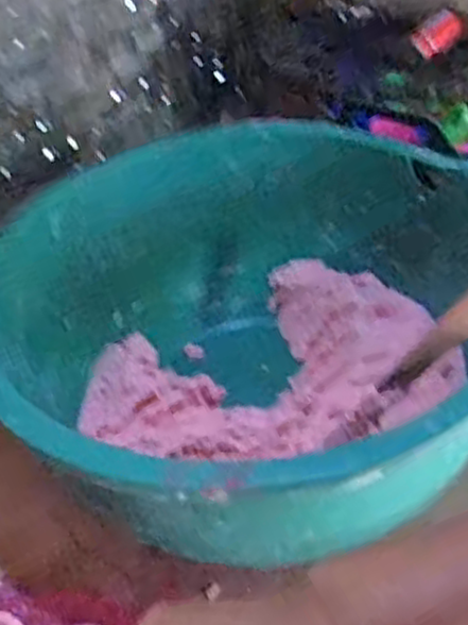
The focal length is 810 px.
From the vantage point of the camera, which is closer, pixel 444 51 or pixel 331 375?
pixel 331 375

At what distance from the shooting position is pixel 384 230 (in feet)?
2.554

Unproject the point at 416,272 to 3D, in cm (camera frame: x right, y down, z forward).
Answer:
(17.6, -3.8, 77.1)

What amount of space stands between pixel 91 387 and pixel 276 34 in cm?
59.9

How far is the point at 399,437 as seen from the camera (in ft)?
1.607

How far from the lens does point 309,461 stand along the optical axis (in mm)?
472

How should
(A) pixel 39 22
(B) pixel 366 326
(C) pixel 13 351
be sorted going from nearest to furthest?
(C) pixel 13 351
(B) pixel 366 326
(A) pixel 39 22

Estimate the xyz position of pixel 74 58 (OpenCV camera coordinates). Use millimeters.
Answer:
(-192, -306, 993)

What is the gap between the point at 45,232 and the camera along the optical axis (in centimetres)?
72.4

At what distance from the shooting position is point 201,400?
2.395 feet

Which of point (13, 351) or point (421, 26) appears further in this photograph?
point (421, 26)

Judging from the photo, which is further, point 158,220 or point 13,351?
point 158,220

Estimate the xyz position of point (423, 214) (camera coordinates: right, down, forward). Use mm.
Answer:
(176, -91, 741)

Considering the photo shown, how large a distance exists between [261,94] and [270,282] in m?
0.411

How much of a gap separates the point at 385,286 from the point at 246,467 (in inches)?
14.47

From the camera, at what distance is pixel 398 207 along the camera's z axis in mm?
758

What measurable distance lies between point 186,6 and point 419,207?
1.633ft

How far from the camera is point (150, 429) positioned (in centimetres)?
66.7

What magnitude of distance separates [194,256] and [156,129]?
0.353 m

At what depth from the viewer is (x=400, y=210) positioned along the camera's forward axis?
75.7cm

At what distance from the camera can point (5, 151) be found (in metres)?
0.978

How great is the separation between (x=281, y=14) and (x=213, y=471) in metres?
0.795

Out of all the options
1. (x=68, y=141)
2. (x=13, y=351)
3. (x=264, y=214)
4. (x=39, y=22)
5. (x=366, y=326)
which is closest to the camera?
(x=13, y=351)
